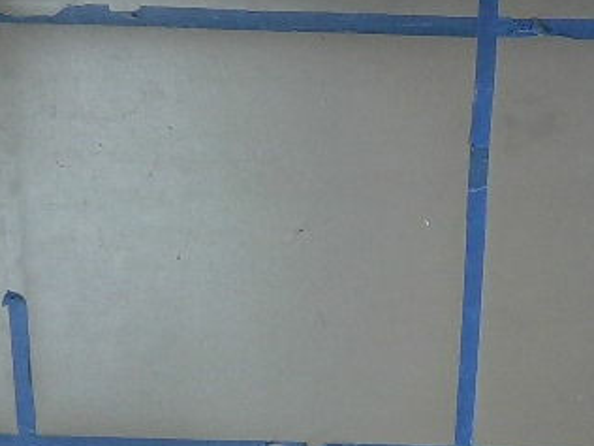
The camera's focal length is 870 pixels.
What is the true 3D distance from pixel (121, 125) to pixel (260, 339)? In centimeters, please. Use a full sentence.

The segment joining pixel (121, 125) and pixel (260, 339) has a length of 14 cm.

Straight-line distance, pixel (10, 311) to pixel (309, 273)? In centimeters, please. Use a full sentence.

The actual distance between pixel (10, 311) and pixel (309, 273) is close to 16 cm.

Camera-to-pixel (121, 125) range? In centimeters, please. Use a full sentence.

Pixel (121, 125) has a depth from the camera of 47 cm.

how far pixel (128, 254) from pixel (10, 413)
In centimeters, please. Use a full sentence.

Measured point to point, pixel (128, 254) and pixel (10, 413) are 12 cm apart.

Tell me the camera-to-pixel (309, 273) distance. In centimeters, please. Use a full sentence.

The camera sees pixel (309, 273) at a depth of 48 cm.

